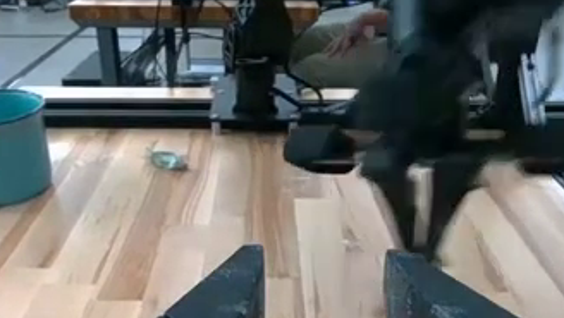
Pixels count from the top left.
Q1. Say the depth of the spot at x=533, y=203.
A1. 61 cm.

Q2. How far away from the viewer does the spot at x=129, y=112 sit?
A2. 80 cm.

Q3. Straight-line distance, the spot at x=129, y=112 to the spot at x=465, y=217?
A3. 48 cm.

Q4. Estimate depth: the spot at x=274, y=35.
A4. 73 cm.

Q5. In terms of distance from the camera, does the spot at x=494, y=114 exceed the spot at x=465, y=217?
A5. Yes.

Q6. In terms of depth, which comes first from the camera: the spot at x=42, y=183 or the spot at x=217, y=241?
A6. The spot at x=217, y=241.

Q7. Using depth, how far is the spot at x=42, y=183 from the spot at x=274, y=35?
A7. 34 cm.

